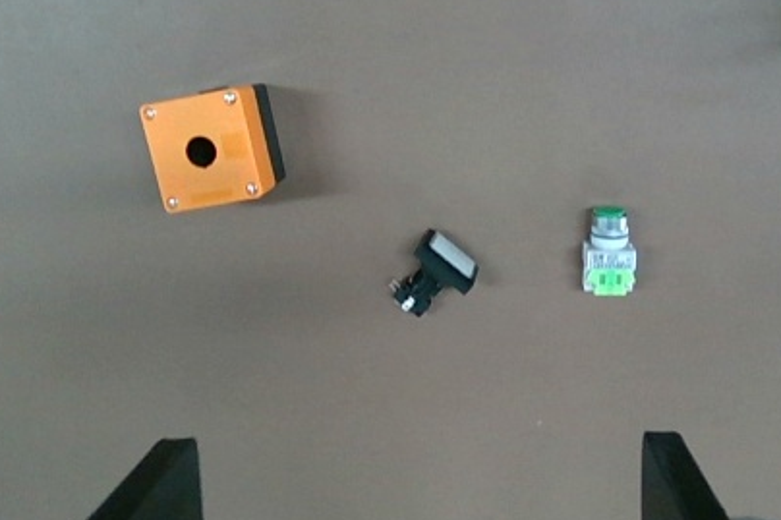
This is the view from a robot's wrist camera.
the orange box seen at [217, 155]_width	0.085 m.
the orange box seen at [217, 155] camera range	0.511 m.
